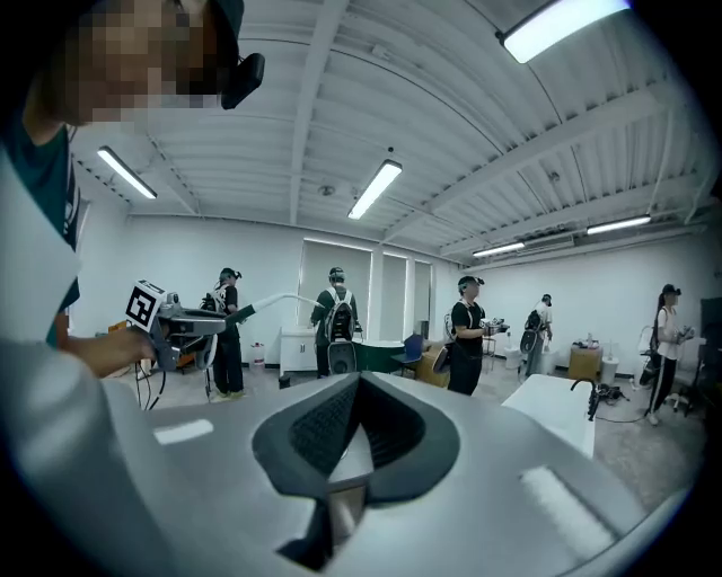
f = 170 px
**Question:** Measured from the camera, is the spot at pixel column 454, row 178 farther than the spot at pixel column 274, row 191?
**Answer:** nope

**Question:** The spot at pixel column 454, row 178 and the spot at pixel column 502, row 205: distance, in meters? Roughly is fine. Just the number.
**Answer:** 1.2

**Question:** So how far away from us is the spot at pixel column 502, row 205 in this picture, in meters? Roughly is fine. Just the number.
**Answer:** 2.1

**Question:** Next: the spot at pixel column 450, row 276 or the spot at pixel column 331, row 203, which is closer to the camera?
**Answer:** spot at pixel column 331, row 203

